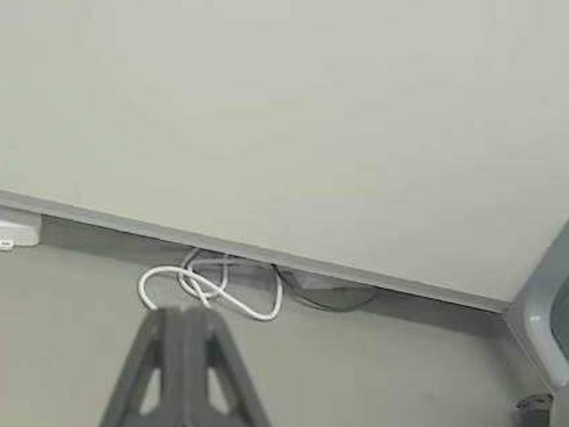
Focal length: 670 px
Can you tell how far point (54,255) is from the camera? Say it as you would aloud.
Eighty-four centimetres
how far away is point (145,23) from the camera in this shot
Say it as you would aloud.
Seventy-one centimetres
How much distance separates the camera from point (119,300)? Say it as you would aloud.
Eighty-one centimetres
